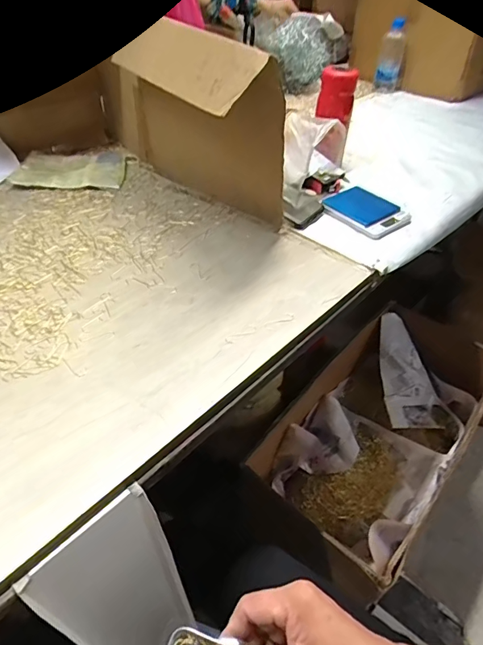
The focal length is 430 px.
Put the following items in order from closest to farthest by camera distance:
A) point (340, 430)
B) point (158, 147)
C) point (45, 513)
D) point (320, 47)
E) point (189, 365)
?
point (45, 513) → point (189, 365) → point (158, 147) → point (340, 430) → point (320, 47)

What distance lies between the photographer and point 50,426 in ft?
1.409

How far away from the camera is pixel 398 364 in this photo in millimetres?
1047

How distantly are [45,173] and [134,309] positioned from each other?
446 mm

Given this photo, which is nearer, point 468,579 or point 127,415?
point 127,415

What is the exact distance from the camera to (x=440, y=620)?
3.145 feet

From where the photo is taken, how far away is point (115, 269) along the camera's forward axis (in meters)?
0.627

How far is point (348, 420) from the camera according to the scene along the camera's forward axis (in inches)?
38.67

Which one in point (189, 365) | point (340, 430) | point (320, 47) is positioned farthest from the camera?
point (320, 47)

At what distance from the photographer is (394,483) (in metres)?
0.944

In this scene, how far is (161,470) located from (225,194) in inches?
20.18

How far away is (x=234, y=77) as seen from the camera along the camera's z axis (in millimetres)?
534

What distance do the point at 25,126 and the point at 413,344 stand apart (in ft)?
3.426

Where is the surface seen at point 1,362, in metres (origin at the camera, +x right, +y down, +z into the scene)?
(-0.272, 0.045, 0.493)

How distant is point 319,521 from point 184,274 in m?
0.568

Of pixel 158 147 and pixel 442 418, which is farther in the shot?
pixel 442 418

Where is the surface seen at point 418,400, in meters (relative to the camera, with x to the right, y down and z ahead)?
(0.410, 0.181, 1.008)

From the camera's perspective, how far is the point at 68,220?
0.726 m

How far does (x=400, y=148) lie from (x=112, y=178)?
0.698m

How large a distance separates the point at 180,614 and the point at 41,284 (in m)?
0.435

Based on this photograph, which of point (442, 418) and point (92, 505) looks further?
point (442, 418)

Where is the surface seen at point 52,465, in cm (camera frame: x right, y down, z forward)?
(-17.3, 13.1, 39.9)

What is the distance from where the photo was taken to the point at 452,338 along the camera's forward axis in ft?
3.366
